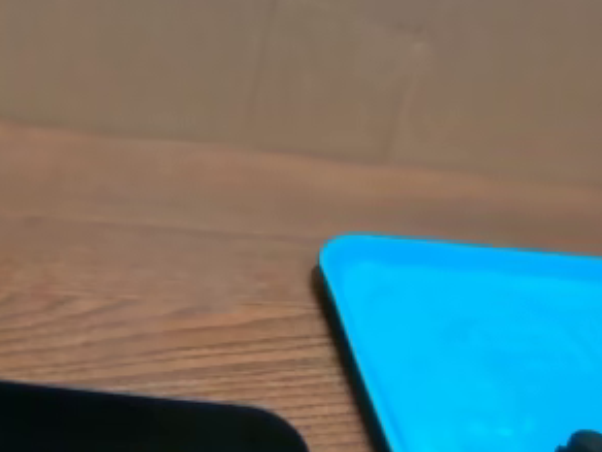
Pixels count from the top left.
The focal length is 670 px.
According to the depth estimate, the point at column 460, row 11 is 24.6 inches from the camera.
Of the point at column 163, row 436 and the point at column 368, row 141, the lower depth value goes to the point at column 163, row 436.
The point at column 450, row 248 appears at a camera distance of 20.1 inches.
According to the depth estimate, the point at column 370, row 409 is 14.3 inches from the camera.
